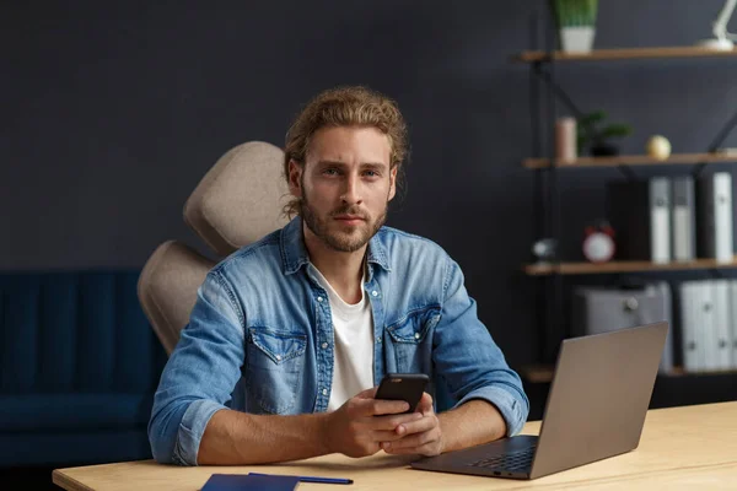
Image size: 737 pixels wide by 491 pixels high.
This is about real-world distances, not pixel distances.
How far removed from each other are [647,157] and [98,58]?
8.06 ft

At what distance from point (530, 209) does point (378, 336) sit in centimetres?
290

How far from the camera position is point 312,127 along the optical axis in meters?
1.95

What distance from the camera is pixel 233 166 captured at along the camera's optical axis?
2428mm

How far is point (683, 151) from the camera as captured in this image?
4.80m

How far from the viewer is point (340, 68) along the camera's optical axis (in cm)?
475

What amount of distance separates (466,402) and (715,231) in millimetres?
2877

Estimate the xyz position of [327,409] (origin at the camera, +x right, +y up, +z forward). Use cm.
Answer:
(-8, -31, 197)

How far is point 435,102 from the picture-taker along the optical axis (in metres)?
4.75

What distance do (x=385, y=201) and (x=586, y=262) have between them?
9.88 ft

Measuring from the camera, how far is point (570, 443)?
143 centimetres

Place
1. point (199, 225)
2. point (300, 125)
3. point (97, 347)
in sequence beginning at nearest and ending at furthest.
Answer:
1. point (300, 125)
2. point (199, 225)
3. point (97, 347)

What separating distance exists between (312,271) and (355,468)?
541 mm

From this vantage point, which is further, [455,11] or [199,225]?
[455,11]

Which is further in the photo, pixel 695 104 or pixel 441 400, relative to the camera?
pixel 695 104

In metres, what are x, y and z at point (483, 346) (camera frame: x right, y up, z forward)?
(0.22, -0.19, 1.97)

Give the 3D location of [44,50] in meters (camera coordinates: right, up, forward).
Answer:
(-1.45, 0.87, 4.66)

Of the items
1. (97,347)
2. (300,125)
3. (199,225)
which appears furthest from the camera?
(97,347)

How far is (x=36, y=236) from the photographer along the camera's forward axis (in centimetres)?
465

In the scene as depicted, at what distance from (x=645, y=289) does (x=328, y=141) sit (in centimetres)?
279

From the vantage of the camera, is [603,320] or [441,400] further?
[603,320]

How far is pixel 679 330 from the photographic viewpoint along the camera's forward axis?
4.49 metres

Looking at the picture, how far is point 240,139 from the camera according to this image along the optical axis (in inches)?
186
